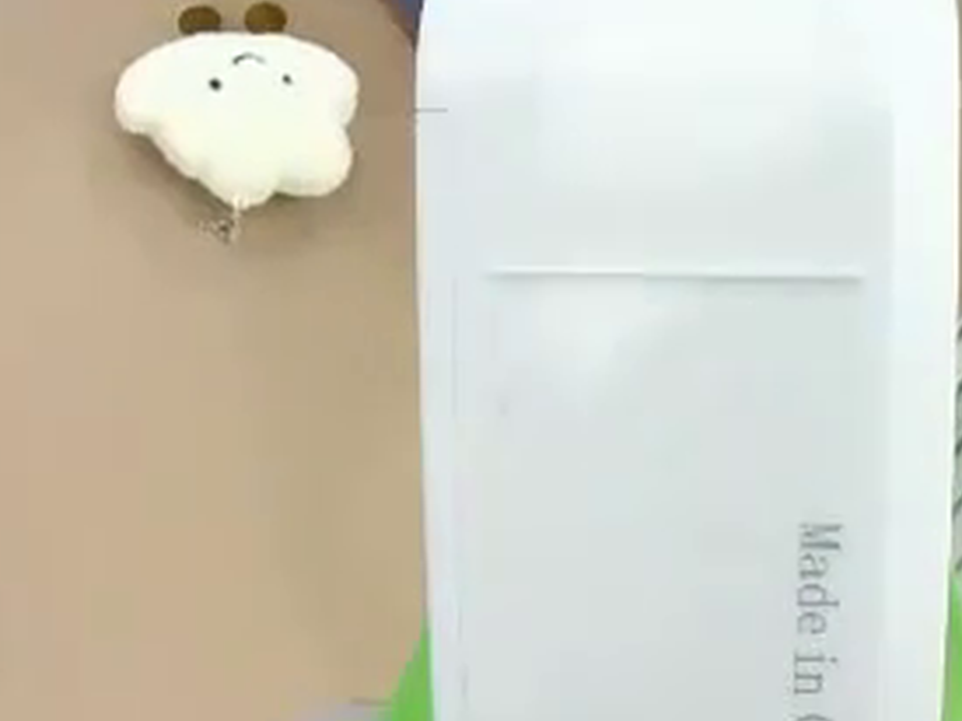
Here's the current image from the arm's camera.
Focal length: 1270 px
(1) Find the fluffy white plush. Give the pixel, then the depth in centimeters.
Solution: [232, 103], 49.1cm
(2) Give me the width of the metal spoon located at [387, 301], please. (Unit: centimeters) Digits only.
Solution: no metal spoon in this image
